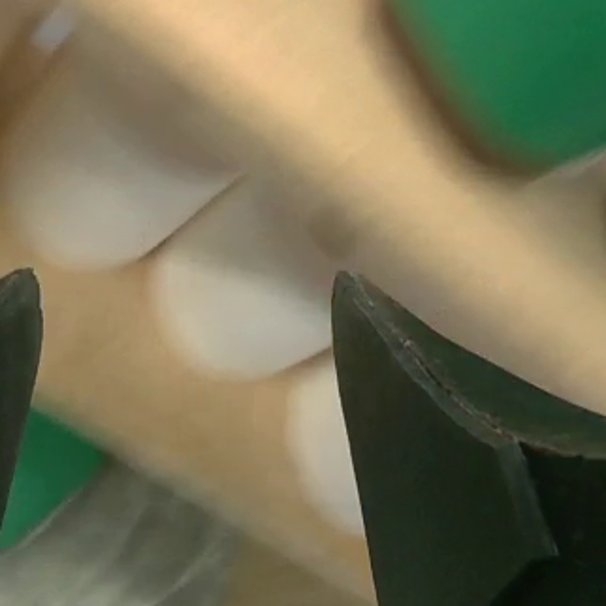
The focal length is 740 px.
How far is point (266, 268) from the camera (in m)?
0.365
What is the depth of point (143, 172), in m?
0.339
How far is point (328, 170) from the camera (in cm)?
21.5
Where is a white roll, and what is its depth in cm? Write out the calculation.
Location: (318, 446)
Endpoints: (305, 374), (333, 523)
Apparent size = sqrt((333 - 305)^2 + (523 - 374)^2) = 152 px
True size ≈ 8.6 cm
Depth = focal length * true size / apparent size = 740 * 8.6 / 152 = 41.9 cm
